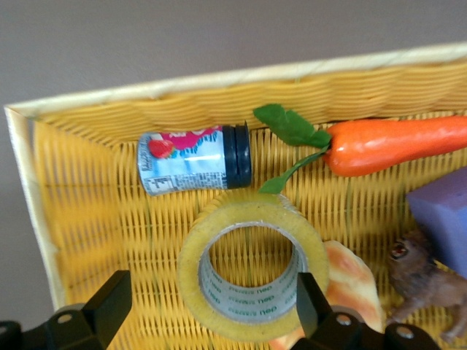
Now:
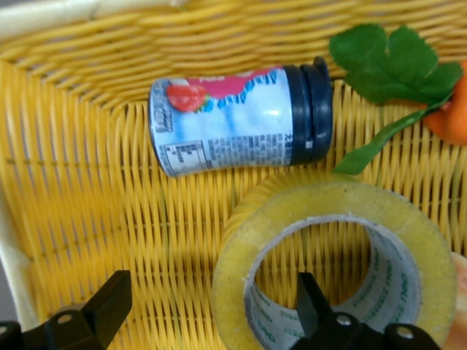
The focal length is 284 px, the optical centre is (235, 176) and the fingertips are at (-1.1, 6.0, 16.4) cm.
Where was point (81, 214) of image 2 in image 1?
[90, 219]
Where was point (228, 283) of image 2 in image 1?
[187, 264]
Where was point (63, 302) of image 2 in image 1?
[78, 278]
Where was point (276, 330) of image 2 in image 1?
[223, 297]
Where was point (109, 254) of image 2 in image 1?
[109, 246]
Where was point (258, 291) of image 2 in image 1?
[214, 272]
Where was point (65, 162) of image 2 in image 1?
[80, 184]
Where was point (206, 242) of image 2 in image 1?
[178, 238]
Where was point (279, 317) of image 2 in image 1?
[227, 290]
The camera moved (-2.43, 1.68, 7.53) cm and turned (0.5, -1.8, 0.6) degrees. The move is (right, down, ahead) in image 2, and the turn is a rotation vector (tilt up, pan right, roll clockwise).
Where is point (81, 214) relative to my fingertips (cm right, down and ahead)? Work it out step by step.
In image 1: (90, 219)
Lens distortion: small
Corrected for the turn = (90, 219) rotated by (-0.5, 1.8, -0.6) degrees = (101, 222)
Parallax in x = 101 - 81 = 20 px
Pixels from centre = 101 - 235 = -134 px
Depth = (focal length · move right - pixels from centre · move ahead) / parallax = (284 · (-2.43) - (-134) · 7.53) / 20 = (-690.12 - (-1009.02)) / 20 = 318.9 / 20 = 15.9 cm
Right of the camera = (x - centre x) · depth / focal length = (81 - 235) · 15.9 / 284 = -8.6 cm
Down from the camera = (y - centre y) · depth / focal length = (214 - 176) · 15.9 / 284 = 2.1 cm
From the fingertips = (right, down, depth) - fingertips = (-8.6, 2.1, 15.9) - (-1.1, 6.0, 16.4) = (-7.5, -3.9, -0.5) cm
Would closing now pinch that exact spot? no
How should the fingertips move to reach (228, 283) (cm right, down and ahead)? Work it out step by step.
In image 1: (187, 264)
Lens distortion: small
Corrected for the turn = (187, 264) rotated by (-0.5, 1.8, -0.6) degrees = (197, 267)
Parallax in x = 197 - 228 = -31 px
Pixels from centre = 197 - 235 = -38 px
Depth = (focal length · move right - pixels from centre · move ahead) / parallax = (284 · (-2.43) - (-38) · 7.53) / (-31) = (-690.12 - (-286.14)) / (-31) = -403.98 / (-31) = 13.0 cm
Right of the camera = (x - centre x) · depth / focal length = (228 - 235) · 13.0 / 284 = -0.3 cm
Down from the camera = (y - centre y) · depth / focal length = (283 - 176) · 13.0 / 284 = 4.9 cm
From the fingertips = (right, down, depth) - fingertips = (-0.3, 4.9, 13.0) - (-1.1, 6.0, 16.4) = (0.8, -1.1, -3.4) cm
Would closing now pinch that exact spot? maybe
